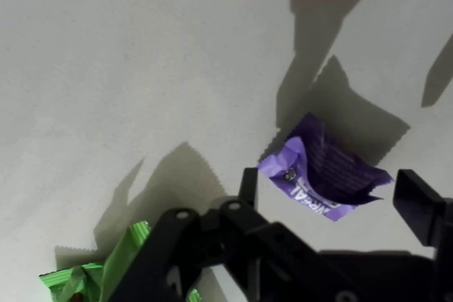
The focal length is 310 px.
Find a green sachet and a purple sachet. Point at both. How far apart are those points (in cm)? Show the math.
Green sachet: at (84, 283), depth ≈ 16.9 cm
Purple sachet: at (323, 176), depth ≈ 16.8 cm
Difference in the image plane ≈ 14.4 cm
Depth difference = 16.9 - 16.8 = 0.1 cm
Distance = √(difference in the image plane² + depth difference²) = √(14.4² + 0.1²) = 14.4 cm
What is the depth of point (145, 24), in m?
0.15
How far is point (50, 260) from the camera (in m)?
0.19
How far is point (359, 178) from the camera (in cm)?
17.2
